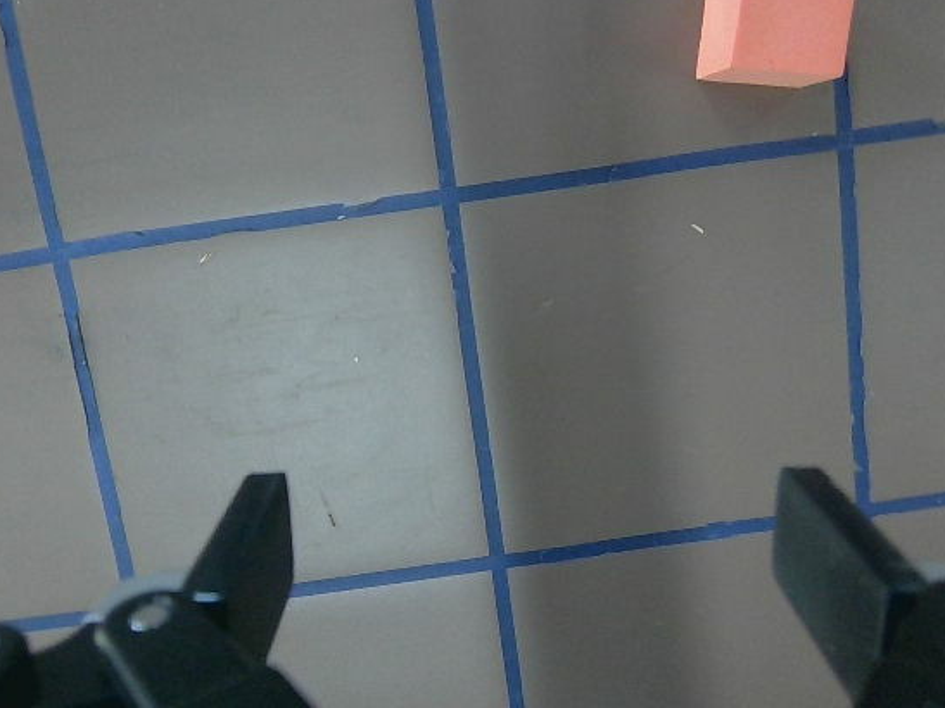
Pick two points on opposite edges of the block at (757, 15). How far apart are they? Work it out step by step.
Real span ≈ 7.7 cm
Opposite edges: (705, 11), (848, 24)
Span in the image = √((848 − 705)² + (24 − 11)²) = 144 px
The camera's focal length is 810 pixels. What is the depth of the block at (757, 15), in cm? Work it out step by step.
Depth = focal length × real span ÷ span in the image = 810 × 7.7 ÷ 144 = 43.3 cm
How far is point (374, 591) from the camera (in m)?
0.527
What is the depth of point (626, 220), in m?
0.491
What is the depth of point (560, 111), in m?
0.480
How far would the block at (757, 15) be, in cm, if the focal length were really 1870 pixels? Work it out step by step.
Depth = focal length × real span ÷ span in the image = 1870 × 7.7 ÷ 144 = 100.0 cm
